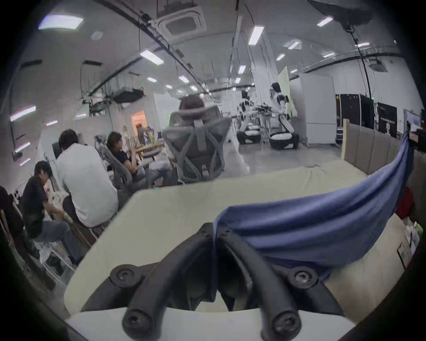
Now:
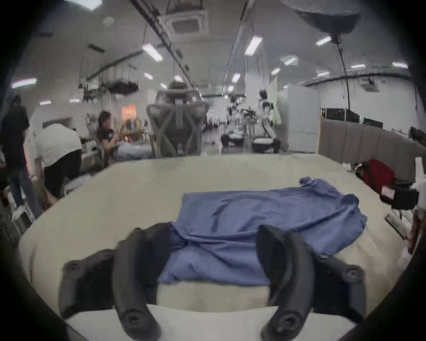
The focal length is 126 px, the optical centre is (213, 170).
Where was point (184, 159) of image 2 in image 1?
[211, 183]
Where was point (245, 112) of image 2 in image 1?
[259, 108]
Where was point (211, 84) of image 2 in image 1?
[217, 78]
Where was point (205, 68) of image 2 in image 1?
[208, 63]
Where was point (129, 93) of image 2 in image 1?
[136, 100]
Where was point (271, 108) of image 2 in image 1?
[287, 101]
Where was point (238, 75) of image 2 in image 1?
[244, 66]
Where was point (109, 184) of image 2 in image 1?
[140, 228]
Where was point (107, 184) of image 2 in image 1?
[139, 228]
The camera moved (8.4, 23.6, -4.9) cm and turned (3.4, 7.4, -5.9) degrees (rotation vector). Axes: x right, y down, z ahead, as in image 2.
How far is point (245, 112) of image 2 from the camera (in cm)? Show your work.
Same point in image 1: (259, 108)
Lens distortion: too large to triangulate
Estimated depth ≈ 300.5 cm
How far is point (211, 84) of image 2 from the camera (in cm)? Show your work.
Same point in image 1: (217, 78)
Lens distortion: too large to triangulate
Estimated depth ≈ 631.7 cm
